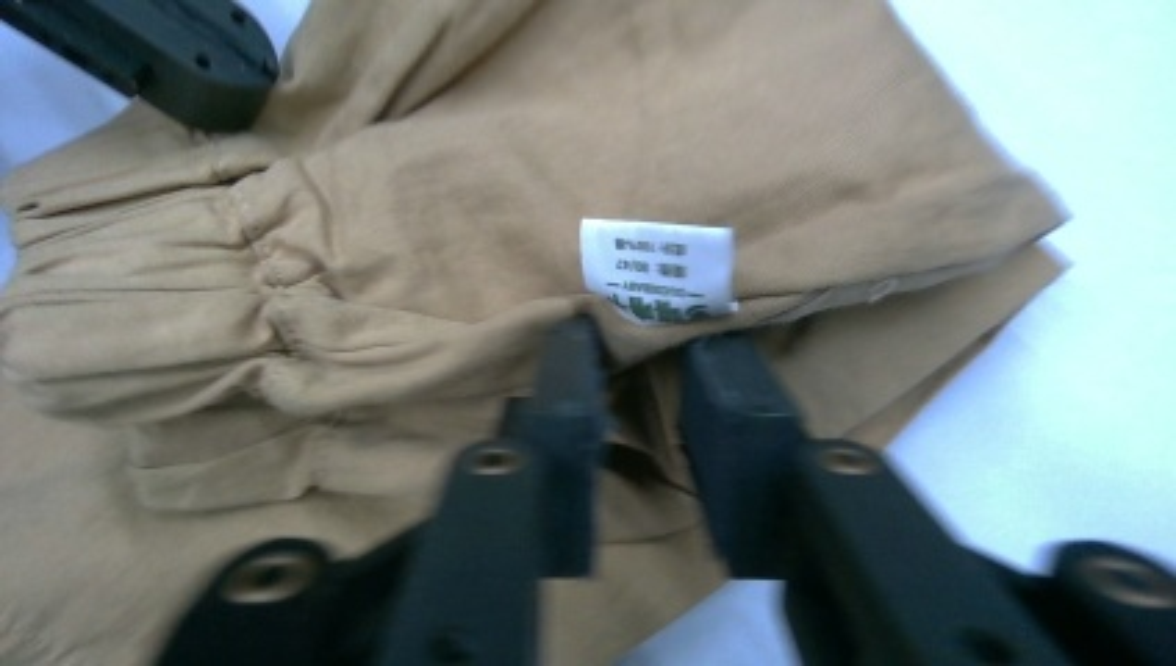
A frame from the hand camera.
(1) Say the depth of the white label @ (x=658, y=273). Use mm.
Solution: 91
